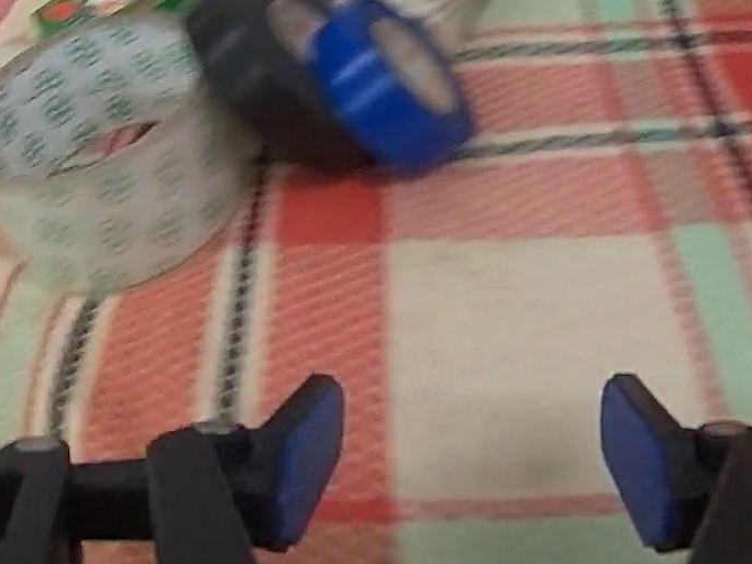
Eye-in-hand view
Query: Relative position in the image: is the black tape roll at (x=255, y=23) right or left of the blue tape roll at (x=389, y=83)?
Result: left
Query: Is the plaid cloth at (x=695, y=191) down or up from the blue tape roll at (x=389, y=83) as it appears in the image?
Result: down
Query: Moving the black tape roll at (x=255, y=23) toward the plaid cloth at (x=695, y=191): up or down, as seen in the picture?
Result: down
